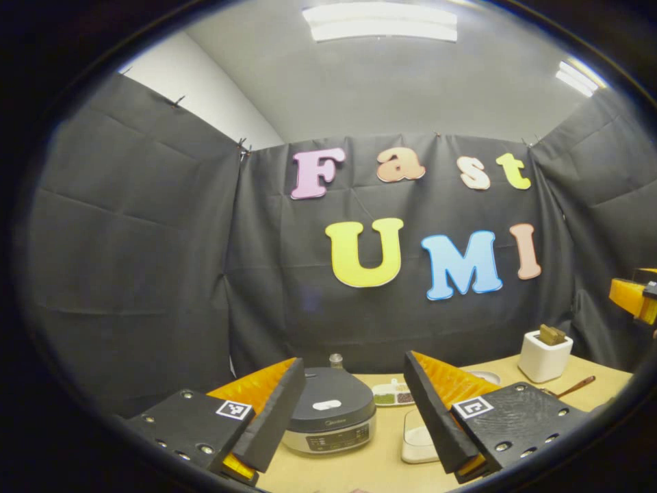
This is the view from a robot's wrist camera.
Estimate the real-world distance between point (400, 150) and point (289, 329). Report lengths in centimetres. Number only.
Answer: 124
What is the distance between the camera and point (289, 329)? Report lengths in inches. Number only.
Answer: 38
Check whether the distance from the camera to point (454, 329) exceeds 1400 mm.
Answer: nope
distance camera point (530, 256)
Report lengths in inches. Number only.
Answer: 30
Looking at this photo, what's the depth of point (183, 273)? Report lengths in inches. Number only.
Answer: 33
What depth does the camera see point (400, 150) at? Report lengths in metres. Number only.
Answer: 1.10
